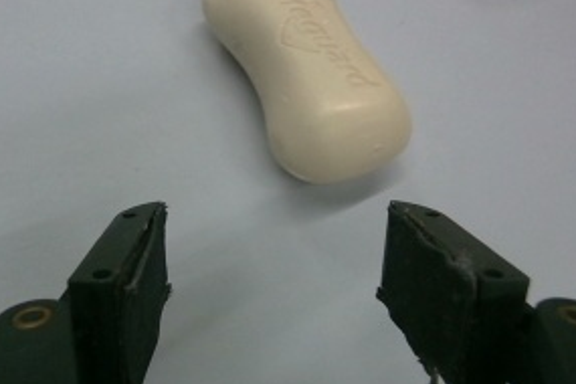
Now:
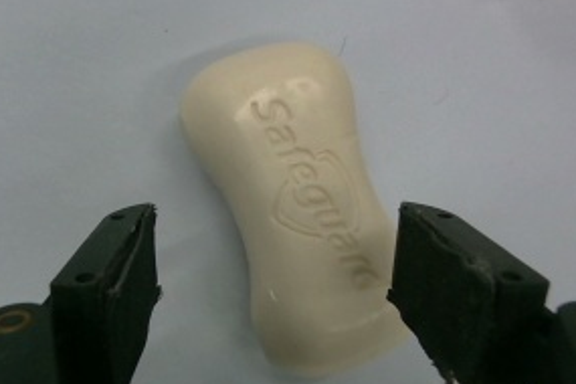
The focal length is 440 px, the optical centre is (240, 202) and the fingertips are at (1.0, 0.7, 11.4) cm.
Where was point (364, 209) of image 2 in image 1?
[351, 41]
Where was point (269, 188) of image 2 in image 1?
[276, 24]
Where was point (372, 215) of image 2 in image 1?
[357, 47]
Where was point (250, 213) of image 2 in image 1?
[262, 47]
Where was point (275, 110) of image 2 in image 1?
out of view
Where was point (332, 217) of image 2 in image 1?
[326, 41]
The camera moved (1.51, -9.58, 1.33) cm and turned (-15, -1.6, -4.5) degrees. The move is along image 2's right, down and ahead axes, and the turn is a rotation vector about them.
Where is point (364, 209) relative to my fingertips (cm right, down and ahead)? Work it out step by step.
In image 1: (351, 41)
Lens distortion: small
Corrected for the turn = (351, 41) rotated by (15, 1.6, 4.5) degrees = (401, -97)
Shift in y = -97 - 209 = -306 px
Pixels from centre = -97 - 202 = -299 px
Depth = (focal length * move down - pixels from centre * move ahead) / shift = (440 * (-9.58) - (-299) * 1.33) / (-306) = (-4215.2 - (-397.67)) / (-306) = -3817.53 / (-306) = 12.5 cm
Right of the camera = (x - centre x) * depth / focal length = (364 - 240) * 12.5 / 440 = 3.5 cm
Down from the camera = (y - centre y) * depth / focal length = (209 - 202) * 12.5 / 440 = 0.2 cm
Offset = (right, down, depth) - fingertips = (3.5, 0.2, 12.5) - (1.0, 0.7, 11.4) = (2.5, -0.5, 1.1) cm
Between the fingers? maybe
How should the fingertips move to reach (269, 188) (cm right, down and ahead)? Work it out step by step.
In image 1: (276, 24)
Lens distortion: small
Corrected for the turn = (276, 24) rotated by (15, 1.6, 4.5) degrees = (316, -126)
Shift in y = -126 - 188 = -314 px
Pixels from centre = -126 - 202 = -328 px
Depth = (focal length * move down - pixels from centre * move ahead) / shift = (440 * (-9.58) - (-328) * 1.33) / (-314) = (-4215.2 - (-436.24)) / (-314) = -3778.96 / (-314) = 12.0 cm
Right of the camera = (x - centre x) * depth / focal length = (269 - 240) * 12.0 / 440 = 0.8 cm
Down from the camera = (y - centre y) * depth / focal length = (188 - 202) * 12.0 / 440 = -0.4 cm
Offset = (right, down, depth) - fingertips = (0.8, -0.4, 12.0) - (1.0, 0.7, 11.4) = (-0.2, -1.1, 0.6) cm
Between the fingers? maybe
